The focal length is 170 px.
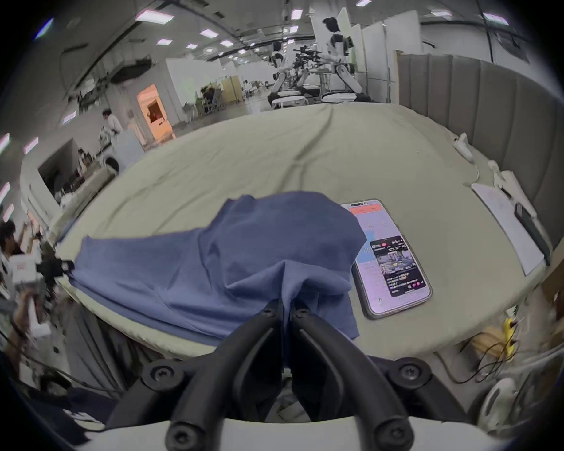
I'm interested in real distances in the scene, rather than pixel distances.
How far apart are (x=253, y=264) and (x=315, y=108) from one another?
3.010ft

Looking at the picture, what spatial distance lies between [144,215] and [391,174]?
523mm

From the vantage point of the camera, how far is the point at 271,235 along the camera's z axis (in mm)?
160

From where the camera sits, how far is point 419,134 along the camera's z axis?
1.287 feet

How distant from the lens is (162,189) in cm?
39.6

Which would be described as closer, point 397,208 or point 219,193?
point 397,208

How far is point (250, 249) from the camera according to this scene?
15.3cm

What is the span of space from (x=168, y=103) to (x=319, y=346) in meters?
8.37

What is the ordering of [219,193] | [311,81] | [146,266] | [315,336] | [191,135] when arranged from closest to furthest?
[315,336]
[146,266]
[219,193]
[191,135]
[311,81]

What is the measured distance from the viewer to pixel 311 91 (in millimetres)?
3735

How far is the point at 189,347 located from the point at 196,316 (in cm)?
3.7

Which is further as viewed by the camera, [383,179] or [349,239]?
[383,179]

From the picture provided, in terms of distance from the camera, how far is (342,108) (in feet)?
2.34

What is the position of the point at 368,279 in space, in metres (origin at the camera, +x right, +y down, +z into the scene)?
(0.082, 0.051, 0.147)

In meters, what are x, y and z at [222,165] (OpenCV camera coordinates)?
(-0.147, -0.148, 0.403)

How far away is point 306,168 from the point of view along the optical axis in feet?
1.05

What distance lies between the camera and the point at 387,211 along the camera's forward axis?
208 millimetres

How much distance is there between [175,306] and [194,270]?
0.135 ft

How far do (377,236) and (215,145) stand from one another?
23.26 inches

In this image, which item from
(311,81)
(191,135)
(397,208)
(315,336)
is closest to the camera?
(315,336)

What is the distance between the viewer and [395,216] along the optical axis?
0.20 m

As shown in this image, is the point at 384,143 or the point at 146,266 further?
the point at 384,143

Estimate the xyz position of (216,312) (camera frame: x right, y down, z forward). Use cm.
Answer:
(-5.2, 6.9, 12.1)
